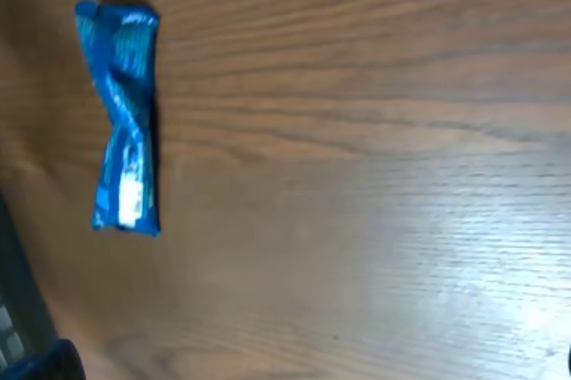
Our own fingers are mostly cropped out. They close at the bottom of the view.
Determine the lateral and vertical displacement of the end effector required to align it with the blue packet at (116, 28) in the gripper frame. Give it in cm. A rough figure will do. left 14 centimeters and up 4 centimeters
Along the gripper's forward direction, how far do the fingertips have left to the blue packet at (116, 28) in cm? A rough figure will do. 28 centimeters
